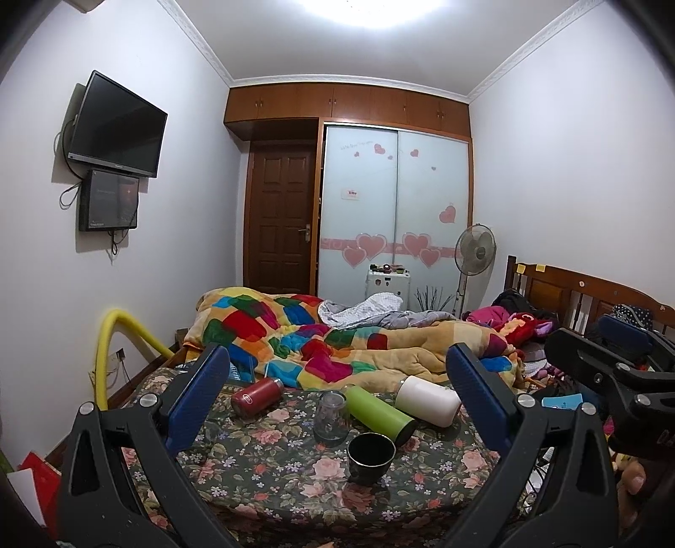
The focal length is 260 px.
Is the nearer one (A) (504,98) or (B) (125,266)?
(B) (125,266)

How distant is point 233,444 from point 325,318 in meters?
0.895

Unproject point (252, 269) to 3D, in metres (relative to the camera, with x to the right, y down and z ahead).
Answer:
(-1.039, -0.022, 3.048)

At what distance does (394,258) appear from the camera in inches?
94.48

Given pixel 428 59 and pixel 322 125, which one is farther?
pixel 322 125

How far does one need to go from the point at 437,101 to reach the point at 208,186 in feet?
7.968

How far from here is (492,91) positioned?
160.8 cm

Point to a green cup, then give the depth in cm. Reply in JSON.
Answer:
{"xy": [379, 414], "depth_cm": 43.9}

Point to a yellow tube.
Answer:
(103, 347)

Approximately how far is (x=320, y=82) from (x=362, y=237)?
5.408 ft

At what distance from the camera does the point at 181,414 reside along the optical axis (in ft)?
0.227

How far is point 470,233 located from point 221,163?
241.5 cm

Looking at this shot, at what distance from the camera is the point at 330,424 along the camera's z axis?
0.425m

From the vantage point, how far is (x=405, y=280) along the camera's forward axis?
2.078 meters

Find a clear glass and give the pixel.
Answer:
[329, 418]

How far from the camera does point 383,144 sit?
2.234 m

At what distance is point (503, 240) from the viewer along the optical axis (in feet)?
5.821

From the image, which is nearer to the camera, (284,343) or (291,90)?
(284,343)

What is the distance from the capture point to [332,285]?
2451 millimetres

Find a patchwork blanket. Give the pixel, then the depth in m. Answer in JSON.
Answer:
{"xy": [321, 342], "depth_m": 0.958}

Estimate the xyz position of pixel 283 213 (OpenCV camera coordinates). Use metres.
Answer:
(-0.640, -0.675, 2.932)

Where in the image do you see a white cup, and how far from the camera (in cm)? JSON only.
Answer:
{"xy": [427, 401], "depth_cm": 45.3}

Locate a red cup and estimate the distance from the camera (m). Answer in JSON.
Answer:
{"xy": [256, 391], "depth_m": 0.492}
